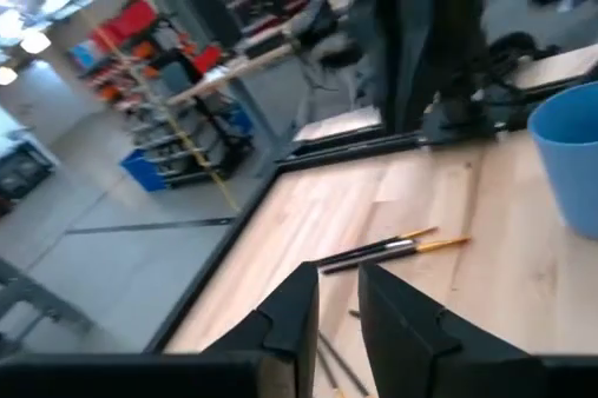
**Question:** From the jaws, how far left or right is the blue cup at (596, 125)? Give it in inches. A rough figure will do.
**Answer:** Right by 10 in

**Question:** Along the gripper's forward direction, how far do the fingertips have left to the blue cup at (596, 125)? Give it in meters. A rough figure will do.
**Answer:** ~0.24 m

